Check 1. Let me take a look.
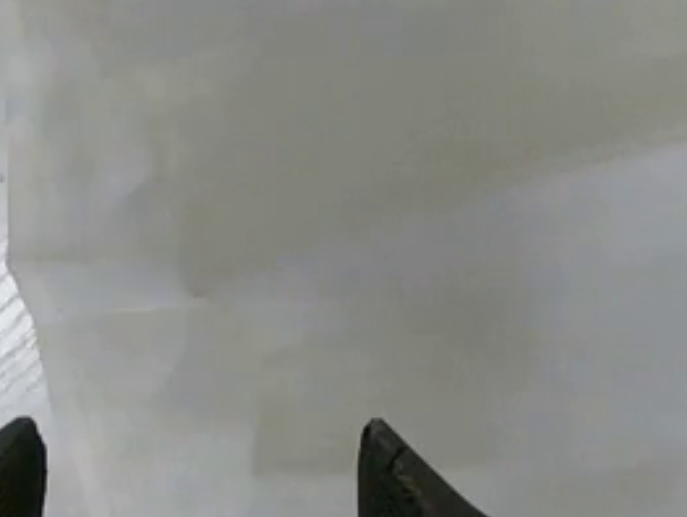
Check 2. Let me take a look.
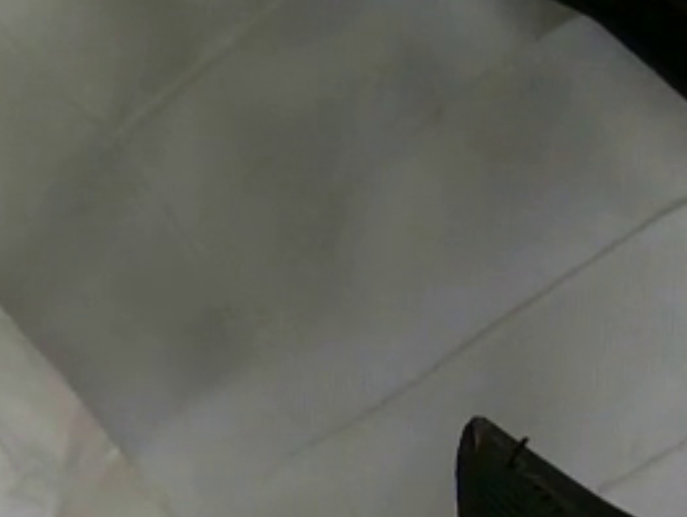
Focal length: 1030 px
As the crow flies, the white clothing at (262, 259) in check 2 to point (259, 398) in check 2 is 3.5 cm.
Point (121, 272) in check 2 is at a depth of 23.3 cm.
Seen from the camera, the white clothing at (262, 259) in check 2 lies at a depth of 23.9 cm.
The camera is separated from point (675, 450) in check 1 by 26.2 cm.
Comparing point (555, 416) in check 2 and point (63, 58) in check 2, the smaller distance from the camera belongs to point (63, 58) in check 2.
